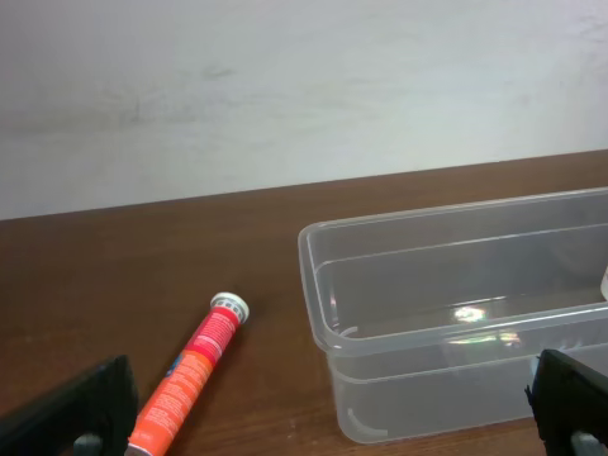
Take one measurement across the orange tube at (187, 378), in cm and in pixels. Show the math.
Real size ≈ 2.6 cm
Edge pixels: (171, 369), (202, 388)
Size in pixels = √((202 - 171)² + (388 - 369)²) = 36 px
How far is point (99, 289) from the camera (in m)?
0.43
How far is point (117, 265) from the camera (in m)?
0.47
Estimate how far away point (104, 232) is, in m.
0.54
